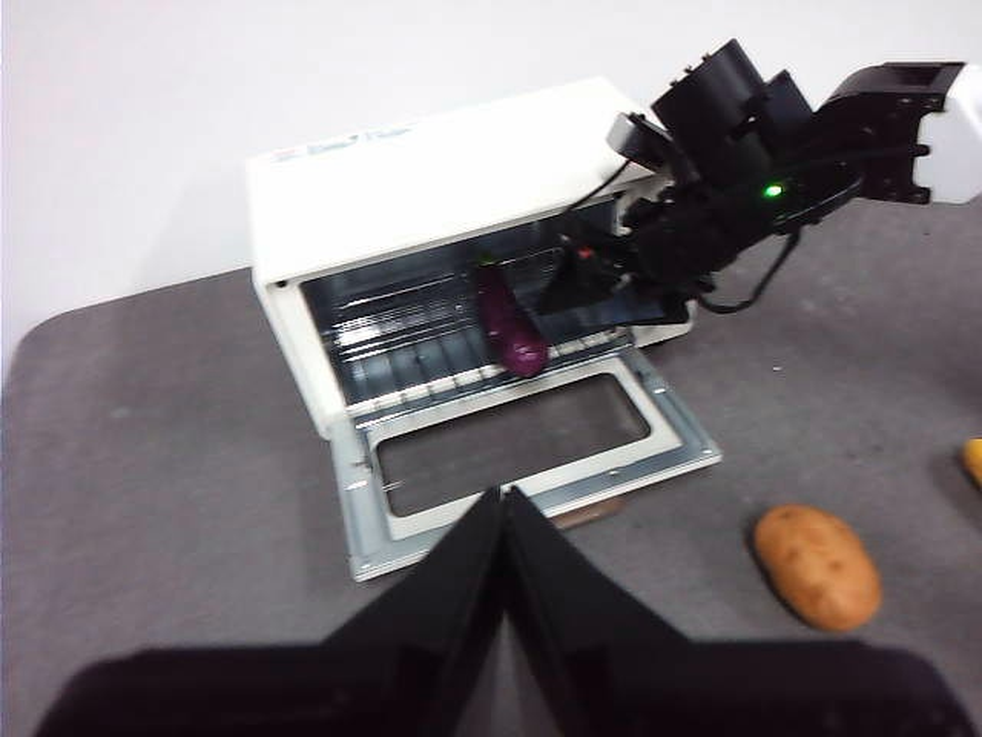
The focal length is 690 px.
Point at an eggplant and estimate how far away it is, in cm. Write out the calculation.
Location: (510, 323)
Edges: (486, 335), (525, 310)
Apparent size = sqrt((525 - 486)^2 + (335 - 310)^2) = 46 px
Actual size ≈ 3.9 cm
Depth = focal length * actual size / apparent size = 690 * 3.9 / 46 = 58.5 cm
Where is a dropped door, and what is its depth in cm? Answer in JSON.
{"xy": [507, 459], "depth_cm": 61.9}
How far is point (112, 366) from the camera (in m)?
0.769
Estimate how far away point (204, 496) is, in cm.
62.3
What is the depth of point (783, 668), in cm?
5.4
